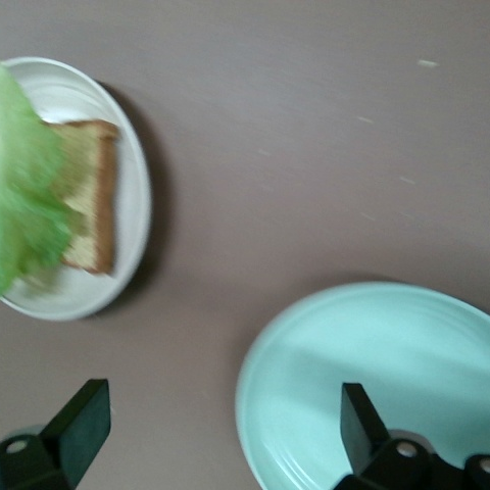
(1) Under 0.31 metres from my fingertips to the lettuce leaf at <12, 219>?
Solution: yes
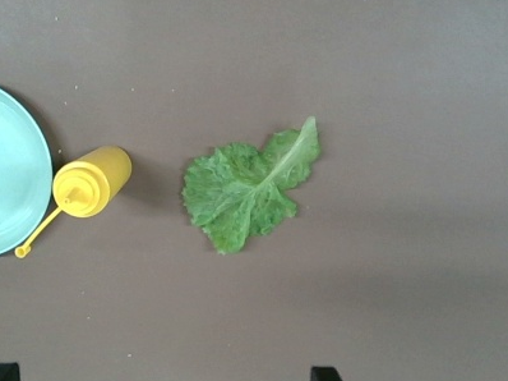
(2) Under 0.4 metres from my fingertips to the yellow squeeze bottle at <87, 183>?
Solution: yes
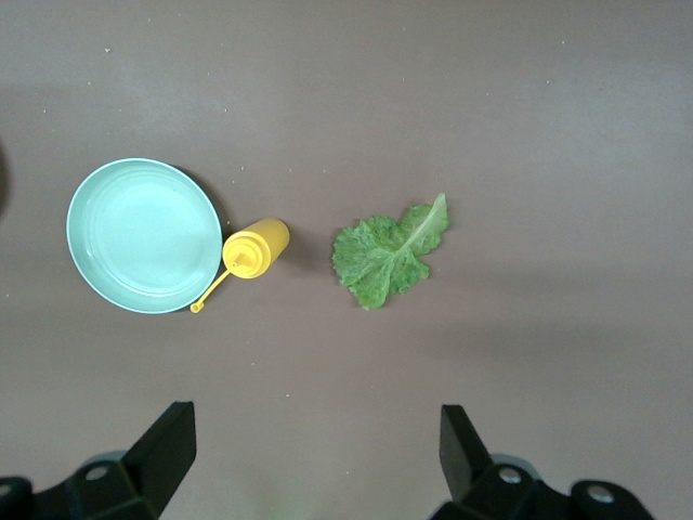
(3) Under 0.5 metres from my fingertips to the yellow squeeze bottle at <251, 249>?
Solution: yes
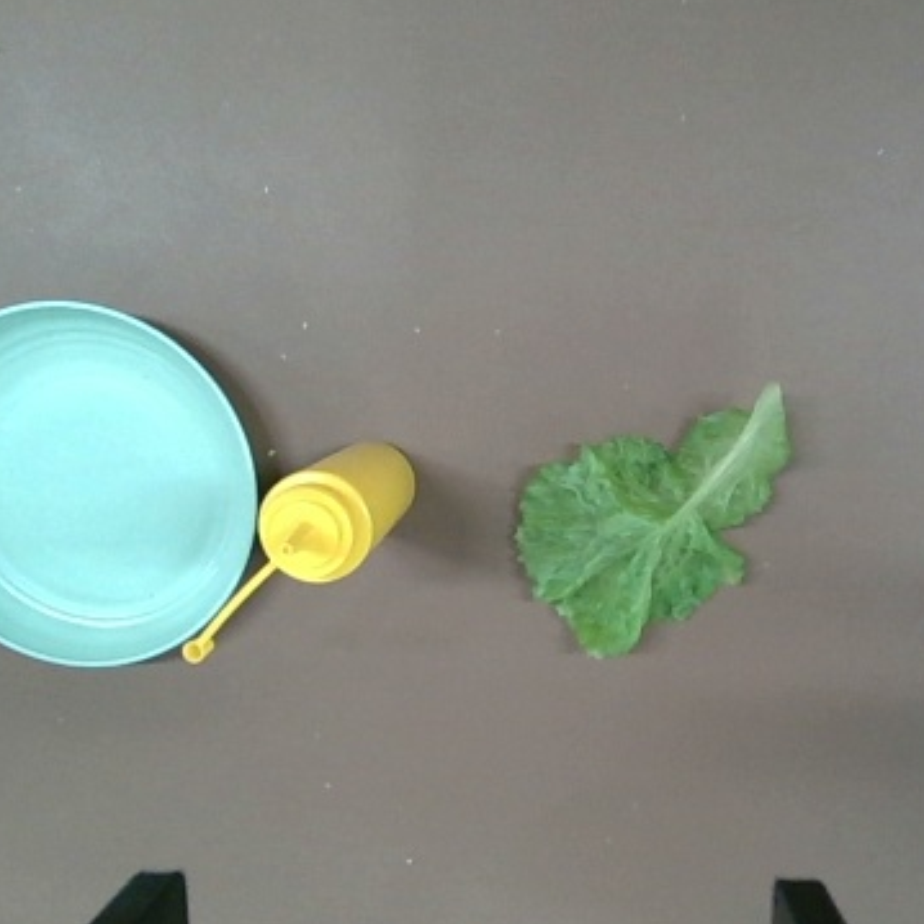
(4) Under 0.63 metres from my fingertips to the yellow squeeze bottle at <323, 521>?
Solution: yes
